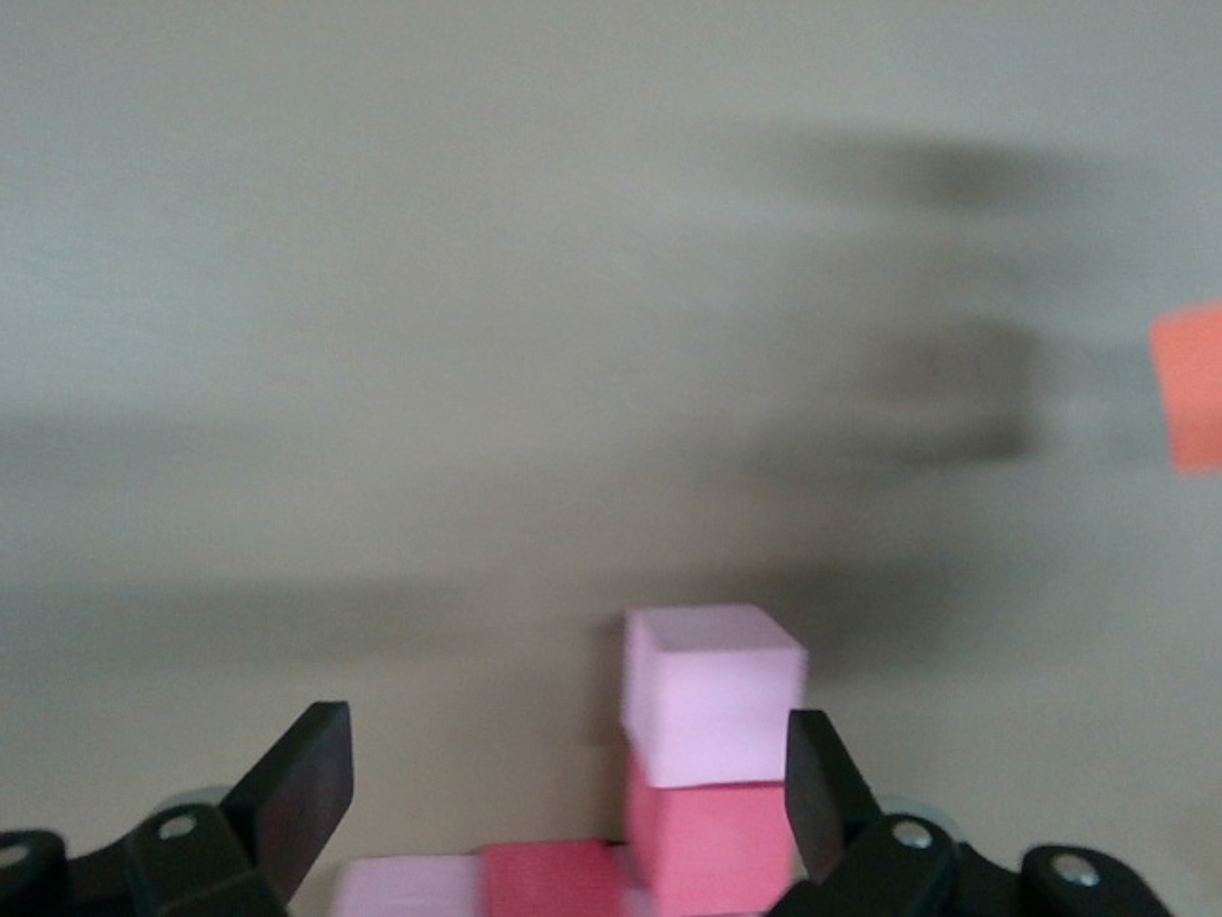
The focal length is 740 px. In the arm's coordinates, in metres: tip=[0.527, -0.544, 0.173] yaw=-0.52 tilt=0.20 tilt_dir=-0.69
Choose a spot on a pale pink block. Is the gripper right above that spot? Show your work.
Pale pink block: at (392, 887)
Spot straight below the gripper: (518, 556)
Gap right in the picture ≈ -0.063 m
Gap up in the picture ≈ -0.146 m
Picture right, in the arm's axes = (cos(yaw), sin(yaw)) = (cos(-0.52), sin(-0.52)) = (0.868, -0.497)
Picture up, in the arm's axes = (-sin(yaw), cos(yaw)) = (0.497, 0.868)
Move = gap right * picture right + gap up * picture up = -0.063 * (0.868, -0.497) + (-0.146) * (0.497, 0.868) = (-0.127, -0.095) m
Goal = tip + move = (0.527, -0.544) + (-0.127, -0.095) = (0.400, -0.639) m
Distance to move = sqrt((-0.127)^2 + (-0.095)^2) = 0.159 m
Lined up (within 0.02 m)? 0.159 >= 0.02, so no
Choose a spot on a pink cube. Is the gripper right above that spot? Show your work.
Pink cube: at (558, 877)
Spot straight below the gripper: (518, 556)
Gap right in the picture ≈ 0.013 m
Gap up in the picture ≈ -0.151 m
Picture right, in the arm's axes = (cos(yaw), sin(yaw)) = (cos(-0.52), sin(-0.52)) = (0.868, -0.497)
Picture up, in the arm's axes = (-sin(yaw), cos(yaw)) = (0.497, 0.868)
Move = gap right * picture right + gap up * picture up = 0.013 * (0.868, -0.497) + (-0.151) * (0.497, 0.868) = (-0.064, -0.138) m
Goal = tip + move = (0.527, -0.544) + (-0.064, -0.138) = (0.463, -0.682) m
Distance to move = sqrt((-0.064)^2 + (-0.138)^2) = 0.152 m
Lined up (within 0.02 m)? 0.152 >= 0.02, so no
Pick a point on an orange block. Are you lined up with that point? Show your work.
Orange block: at (1186, 339)
Spot straight below the gripper: (518, 556)
Gap right in the picture ≈ 0.267 m
Gap up in the picture ≈ 0.093 m
Picture right, in the arm's axes = (cos(yaw), sin(yaw)) = (cos(-0.52), sin(-0.52)) = (0.868, -0.497)
Picture up, in the arm's axes = (-sin(yaw), cos(yaw)) = (0.497, 0.868)
Move = gap right * picture right + gap up * picture up = 0.267 * (0.868, -0.497) + 0.093 * (0.497, 0.868) = (0.278, -0.052) m
Goal = tip + move = (0.527, -0.544) + (0.278, -0.052) = (0.805, -0.596) m
Distance to move = sqrt(0.278^2 + (-0.052)^2) = 0.283 m
Lined up (within 0.02 m)? 0.283 >= 0.02, so no
